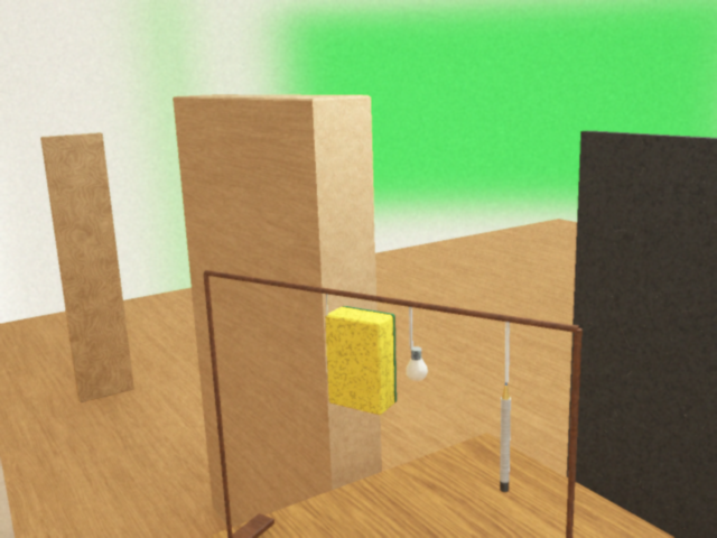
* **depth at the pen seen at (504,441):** 76 cm
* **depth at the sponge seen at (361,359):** 84 cm
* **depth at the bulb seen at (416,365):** 80 cm
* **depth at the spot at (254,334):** 184 cm
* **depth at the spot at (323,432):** 160 cm
